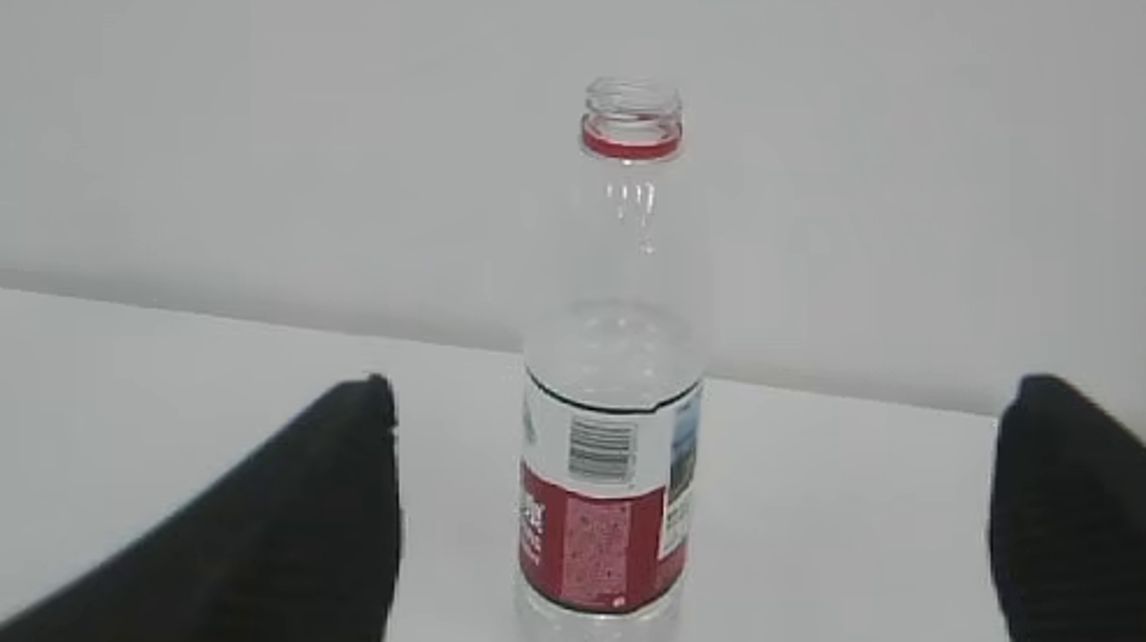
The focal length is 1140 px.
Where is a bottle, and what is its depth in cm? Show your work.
Position in the image: (615, 330)
Opposite edges: (528, 376), (702, 382)
Span in the image = sqrt((702 - 528)^2 + (382 - 376)^2) = 174 px
Physical span ≈ 5.7 cm
Distance = focal length * physical span / span in the image = 1140 * 5.7 / 174 = 37.3 cm
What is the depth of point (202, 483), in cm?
48.9
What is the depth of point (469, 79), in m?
0.557
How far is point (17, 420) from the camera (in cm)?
51.1
